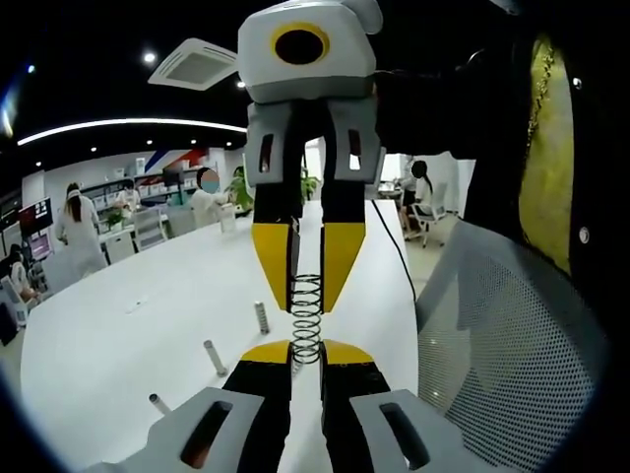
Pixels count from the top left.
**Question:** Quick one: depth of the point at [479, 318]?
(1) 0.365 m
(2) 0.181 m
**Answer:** (2) 0.181 m

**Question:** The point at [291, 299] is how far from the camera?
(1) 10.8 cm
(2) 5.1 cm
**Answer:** (1) 10.8 cm

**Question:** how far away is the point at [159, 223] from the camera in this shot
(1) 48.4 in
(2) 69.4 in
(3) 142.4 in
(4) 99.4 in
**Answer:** (4) 99.4 in

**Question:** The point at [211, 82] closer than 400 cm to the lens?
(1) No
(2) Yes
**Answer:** (2) Yes

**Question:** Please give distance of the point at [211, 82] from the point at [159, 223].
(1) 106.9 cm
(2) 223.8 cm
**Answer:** (2) 223.8 cm

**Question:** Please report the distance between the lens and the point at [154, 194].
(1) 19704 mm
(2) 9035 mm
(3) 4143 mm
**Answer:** (3) 4143 mm

